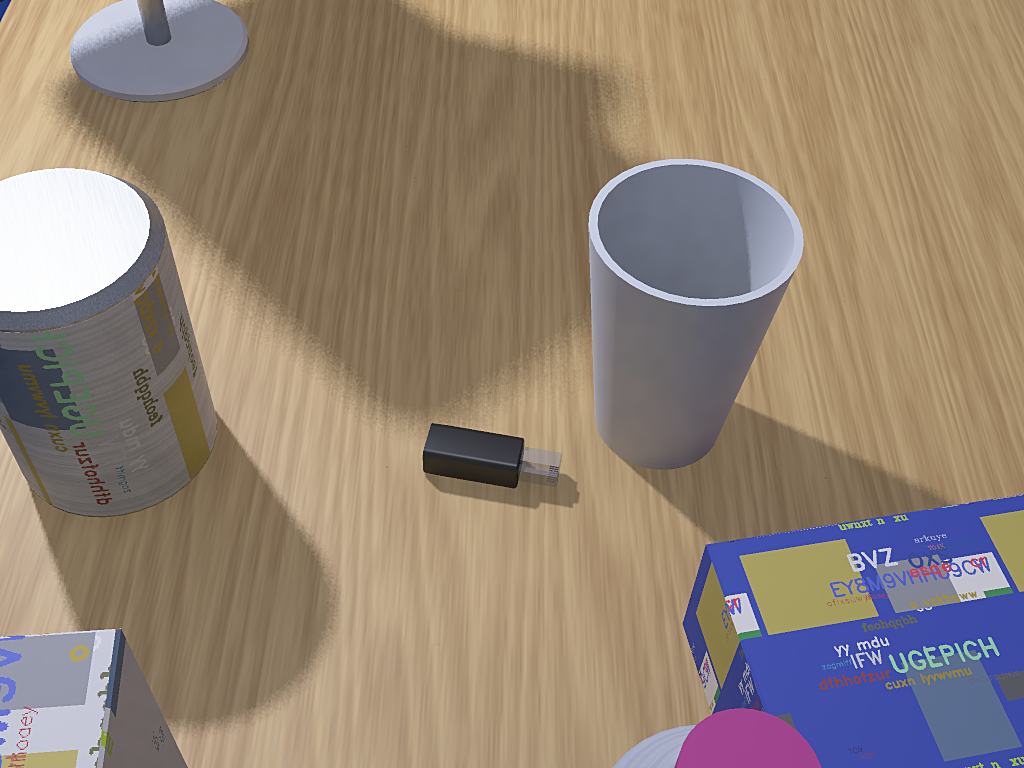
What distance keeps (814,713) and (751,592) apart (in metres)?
0.04

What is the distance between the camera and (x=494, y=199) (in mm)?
552

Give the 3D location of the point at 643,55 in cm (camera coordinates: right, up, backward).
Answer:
(7.1, 17.7, -63.0)

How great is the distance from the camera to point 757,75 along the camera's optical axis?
0.62m

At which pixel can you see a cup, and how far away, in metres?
(670, 340), 0.385 metres

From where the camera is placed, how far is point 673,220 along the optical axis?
0.43 metres

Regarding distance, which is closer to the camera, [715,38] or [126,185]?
[126,185]

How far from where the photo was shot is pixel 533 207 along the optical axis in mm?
549

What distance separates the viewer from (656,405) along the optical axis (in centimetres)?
41.8

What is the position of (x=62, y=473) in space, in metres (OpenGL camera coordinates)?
(-0.157, -0.031, -0.408)

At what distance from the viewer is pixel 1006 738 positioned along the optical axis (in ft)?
1.09

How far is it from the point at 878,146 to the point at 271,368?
0.32 meters

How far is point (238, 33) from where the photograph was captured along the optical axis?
2.028 ft

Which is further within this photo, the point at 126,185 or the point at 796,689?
the point at 126,185

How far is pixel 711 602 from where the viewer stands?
373 mm

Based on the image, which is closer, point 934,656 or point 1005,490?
point 934,656

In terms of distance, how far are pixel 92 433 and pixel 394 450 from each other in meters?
0.12

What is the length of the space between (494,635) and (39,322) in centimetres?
18.2
